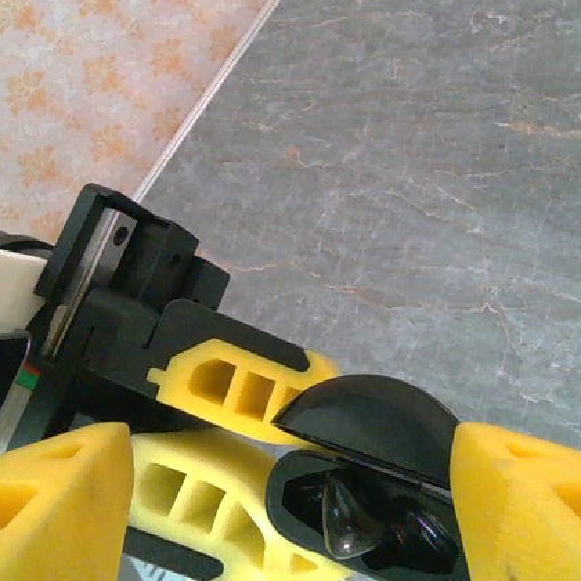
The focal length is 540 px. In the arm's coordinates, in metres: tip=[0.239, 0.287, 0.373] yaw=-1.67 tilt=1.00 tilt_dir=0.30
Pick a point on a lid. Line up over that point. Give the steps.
Lid: at (368, 422)
Spot straight below the gripper: (338, 453)
Gap right in the picture ≈ 0.006 m
Gap up in the picture ≈ 0.006 m
Picture right, in the arm's axes = (cos(yaw), sin(yaw)) = (cos(-1.67), sin(-1.67)) = (-0.099, -0.995)
Picture up, in the arm's axes = (-sin(yaw), cos(yaw)) = (0.995, -0.099)
Move = gap right × picture right + gap up × picture up = 0.006 × (-0.099, -0.995) + 0.006 × (0.995, -0.099) = (0.005, -0.007) m
Target = tip + move = (0.239, 0.287) + (0.005, -0.007) = (0.244, 0.280) m
Length of the move = √(0.005² + (-0.007)²) = 0.009 m
Lined up already (within 0.02 m)? 0.009 < 0.02, so yes
